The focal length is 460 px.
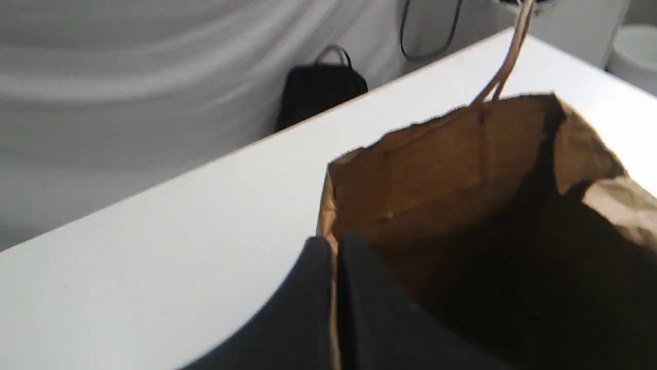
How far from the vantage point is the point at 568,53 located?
1.30 m

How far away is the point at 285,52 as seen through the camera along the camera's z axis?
1.33 metres

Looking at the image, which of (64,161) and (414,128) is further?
(64,161)

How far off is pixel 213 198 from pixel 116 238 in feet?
0.41

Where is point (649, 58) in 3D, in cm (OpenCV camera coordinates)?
(102.4, -31.2, 146.1)

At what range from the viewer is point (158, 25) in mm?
1040

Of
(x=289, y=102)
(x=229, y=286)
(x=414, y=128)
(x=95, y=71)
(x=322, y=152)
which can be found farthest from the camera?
(x=289, y=102)

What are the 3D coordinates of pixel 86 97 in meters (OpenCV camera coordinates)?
(-0.536, -0.136, 1.056)

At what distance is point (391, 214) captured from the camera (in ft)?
1.03

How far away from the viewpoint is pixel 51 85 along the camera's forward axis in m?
1.00

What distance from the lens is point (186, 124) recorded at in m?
1.26

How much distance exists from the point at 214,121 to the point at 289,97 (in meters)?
0.23

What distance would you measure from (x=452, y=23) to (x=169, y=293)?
1.10m

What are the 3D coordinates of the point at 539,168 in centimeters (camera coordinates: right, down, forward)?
(15.3, 0.8, 32.9)

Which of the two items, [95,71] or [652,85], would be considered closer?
[95,71]

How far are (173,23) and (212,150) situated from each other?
0.42 metres

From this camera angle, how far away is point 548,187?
331 mm

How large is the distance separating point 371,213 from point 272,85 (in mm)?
1096

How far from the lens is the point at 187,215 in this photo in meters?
0.60

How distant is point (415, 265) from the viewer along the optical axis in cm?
36.1

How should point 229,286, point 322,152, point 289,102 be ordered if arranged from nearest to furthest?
point 229,286 < point 322,152 < point 289,102

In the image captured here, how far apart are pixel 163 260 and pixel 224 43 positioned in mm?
746

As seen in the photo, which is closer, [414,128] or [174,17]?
[414,128]
